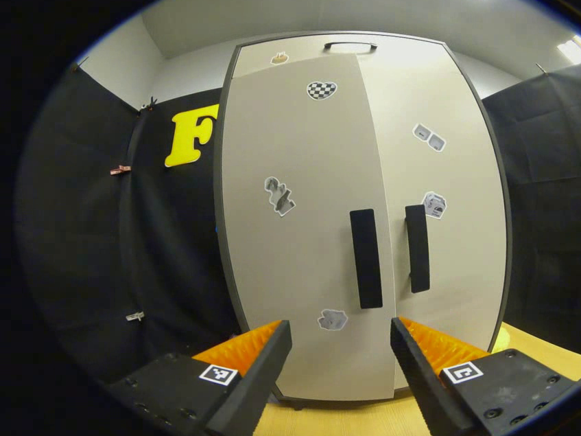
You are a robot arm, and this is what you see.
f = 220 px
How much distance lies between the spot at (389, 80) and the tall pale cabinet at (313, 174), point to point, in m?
roughly 0.248 m
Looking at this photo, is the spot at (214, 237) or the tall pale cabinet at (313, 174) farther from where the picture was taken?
That's the spot at (214, 237).
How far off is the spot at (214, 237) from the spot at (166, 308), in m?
I'd say 0.466 m.
